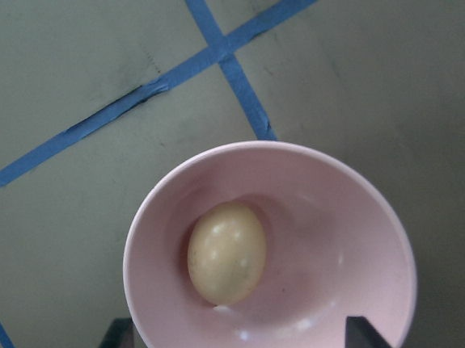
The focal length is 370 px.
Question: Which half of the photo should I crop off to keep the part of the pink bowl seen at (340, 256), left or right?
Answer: Left.

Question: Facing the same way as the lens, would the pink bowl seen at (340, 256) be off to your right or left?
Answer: Right.

